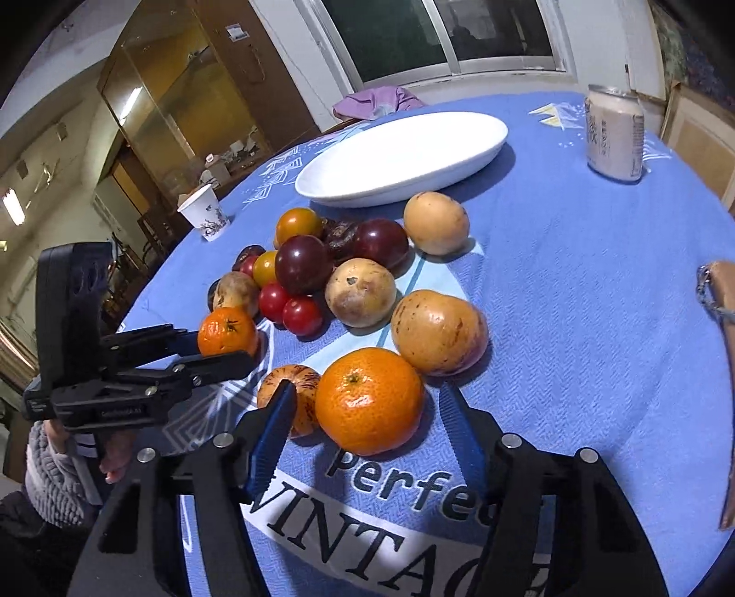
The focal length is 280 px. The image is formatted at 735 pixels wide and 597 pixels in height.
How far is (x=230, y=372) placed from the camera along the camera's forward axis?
0.162m

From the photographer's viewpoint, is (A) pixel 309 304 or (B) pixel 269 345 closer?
(A) pixel 309 304

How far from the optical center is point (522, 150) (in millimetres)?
251

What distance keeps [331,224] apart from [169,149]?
1.957 meters

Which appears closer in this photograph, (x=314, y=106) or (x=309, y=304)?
(x=309, y=304)

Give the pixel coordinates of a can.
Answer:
[616,133]

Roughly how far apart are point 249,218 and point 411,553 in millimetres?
458

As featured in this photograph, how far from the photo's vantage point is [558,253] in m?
0.152

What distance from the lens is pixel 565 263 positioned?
5.71 inches

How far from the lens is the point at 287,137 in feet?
3.851

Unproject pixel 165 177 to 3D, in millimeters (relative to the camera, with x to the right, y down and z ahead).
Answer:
(-1475, -982, 1471)

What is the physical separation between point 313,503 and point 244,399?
0.092 meters

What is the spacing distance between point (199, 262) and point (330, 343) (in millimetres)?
330

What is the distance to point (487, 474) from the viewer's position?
0.062 meters

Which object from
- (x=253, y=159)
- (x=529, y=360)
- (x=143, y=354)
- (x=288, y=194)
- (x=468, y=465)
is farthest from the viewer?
(x=253, y=159)

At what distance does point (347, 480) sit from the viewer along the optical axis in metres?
0.116

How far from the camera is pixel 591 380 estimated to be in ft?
0.326

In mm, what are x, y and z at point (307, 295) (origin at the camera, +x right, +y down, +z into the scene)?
(-40, -12, 178)
